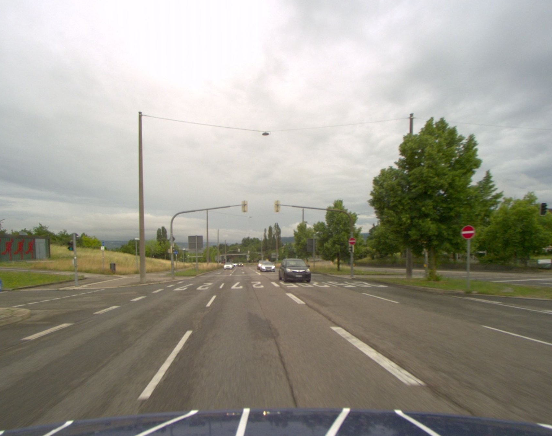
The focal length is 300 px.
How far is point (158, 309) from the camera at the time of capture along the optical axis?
9645mm

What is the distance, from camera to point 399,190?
17.9 m

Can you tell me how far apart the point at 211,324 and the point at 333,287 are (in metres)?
10.9

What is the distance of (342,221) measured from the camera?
112ft

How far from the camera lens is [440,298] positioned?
12448mm

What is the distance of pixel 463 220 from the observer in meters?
16.9

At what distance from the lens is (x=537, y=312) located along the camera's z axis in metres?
9.24

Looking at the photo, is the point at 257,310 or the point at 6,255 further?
the point at 6,255

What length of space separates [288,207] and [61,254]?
35.2m

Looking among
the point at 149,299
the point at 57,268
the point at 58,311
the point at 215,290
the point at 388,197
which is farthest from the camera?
the point at 57,268

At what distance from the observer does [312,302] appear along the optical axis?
11.0 m

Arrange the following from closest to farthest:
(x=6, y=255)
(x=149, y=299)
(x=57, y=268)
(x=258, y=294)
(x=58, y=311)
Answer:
(x=58, y=311), (x=149, y=299), (x=258, y=294), (x=57, y=268), (x=6, y=255)

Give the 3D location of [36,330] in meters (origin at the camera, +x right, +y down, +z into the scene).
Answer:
(-6.09, 2.82, 6.61)

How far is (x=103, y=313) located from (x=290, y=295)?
746 centimetres

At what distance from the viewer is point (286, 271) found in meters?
20.1

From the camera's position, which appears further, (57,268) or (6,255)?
(6,255)

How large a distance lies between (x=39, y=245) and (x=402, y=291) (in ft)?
131

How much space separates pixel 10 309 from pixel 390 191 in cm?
1847

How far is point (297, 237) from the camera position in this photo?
51608 mm

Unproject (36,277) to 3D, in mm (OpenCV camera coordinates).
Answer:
(-16452, 4055, 18363)

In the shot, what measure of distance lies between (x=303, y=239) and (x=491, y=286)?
1411 inches

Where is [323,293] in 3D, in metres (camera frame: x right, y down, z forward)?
(2.17, 3.57, 13.63)

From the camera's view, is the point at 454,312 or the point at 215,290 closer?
the point at 454,312
